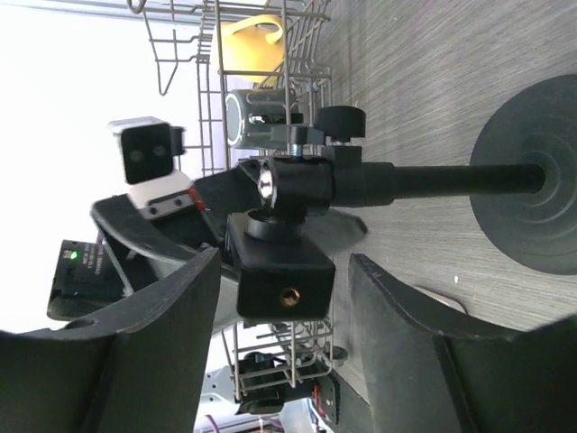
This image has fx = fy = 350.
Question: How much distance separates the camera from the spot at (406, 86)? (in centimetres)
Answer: 33.5 cm

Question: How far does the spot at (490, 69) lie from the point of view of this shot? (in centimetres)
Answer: 24.4 cm

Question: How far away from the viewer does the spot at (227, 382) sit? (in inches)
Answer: 21.2 in

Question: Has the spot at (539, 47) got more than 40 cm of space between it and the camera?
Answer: no

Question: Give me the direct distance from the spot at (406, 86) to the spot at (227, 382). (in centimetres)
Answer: 47.7 cm

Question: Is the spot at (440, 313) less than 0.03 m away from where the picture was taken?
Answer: no

